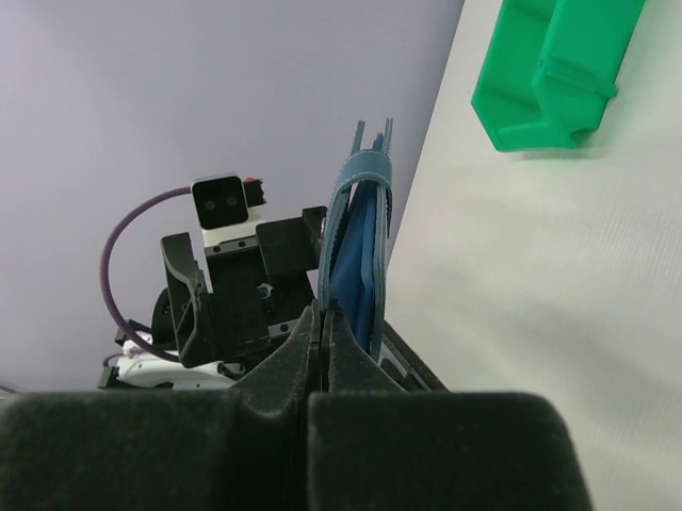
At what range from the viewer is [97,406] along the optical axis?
0.111 ft

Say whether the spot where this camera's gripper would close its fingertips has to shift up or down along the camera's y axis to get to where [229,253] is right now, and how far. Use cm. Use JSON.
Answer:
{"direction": "up", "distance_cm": 2.3}

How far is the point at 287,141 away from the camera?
0.82m

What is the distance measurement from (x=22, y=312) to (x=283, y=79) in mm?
676

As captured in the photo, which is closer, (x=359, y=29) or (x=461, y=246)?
(x=461, y=246)

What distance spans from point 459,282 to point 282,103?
1.624 ft

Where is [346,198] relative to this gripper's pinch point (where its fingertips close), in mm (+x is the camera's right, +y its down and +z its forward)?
(7, -41, 3)

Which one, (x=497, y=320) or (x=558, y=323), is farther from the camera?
(x=497, y=320)

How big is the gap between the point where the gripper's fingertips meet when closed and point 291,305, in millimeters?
170

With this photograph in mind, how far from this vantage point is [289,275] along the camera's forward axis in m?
0.32

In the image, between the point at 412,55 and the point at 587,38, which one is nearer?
the point at 587,38

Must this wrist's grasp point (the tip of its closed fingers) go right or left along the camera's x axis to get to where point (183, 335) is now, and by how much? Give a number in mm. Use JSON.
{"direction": "left", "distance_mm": 101}

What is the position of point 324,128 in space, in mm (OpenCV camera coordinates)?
(-38, -255, 823)

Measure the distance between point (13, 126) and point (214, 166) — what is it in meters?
0.35

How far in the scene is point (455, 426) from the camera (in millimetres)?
32

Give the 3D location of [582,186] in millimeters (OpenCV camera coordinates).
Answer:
(216, -64, 375)

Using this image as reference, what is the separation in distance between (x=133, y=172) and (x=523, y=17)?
68.7 cm

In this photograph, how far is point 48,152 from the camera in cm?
75.3

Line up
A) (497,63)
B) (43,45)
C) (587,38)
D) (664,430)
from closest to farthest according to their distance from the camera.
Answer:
(664,430)
(587,38)
(497,63)
(43,45)

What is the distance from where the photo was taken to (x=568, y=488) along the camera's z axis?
3.0 centimetres

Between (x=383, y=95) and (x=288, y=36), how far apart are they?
21.0 cm

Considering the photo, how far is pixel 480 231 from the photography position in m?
0.53

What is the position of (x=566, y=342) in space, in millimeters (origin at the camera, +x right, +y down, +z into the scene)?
(188, 71, 350)

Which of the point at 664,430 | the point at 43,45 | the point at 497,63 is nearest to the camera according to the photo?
the point at 664,430

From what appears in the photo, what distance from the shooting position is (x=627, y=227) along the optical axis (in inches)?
12.55

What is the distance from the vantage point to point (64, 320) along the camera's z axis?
0.81 metres

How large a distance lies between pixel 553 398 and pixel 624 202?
17.0 centimetres
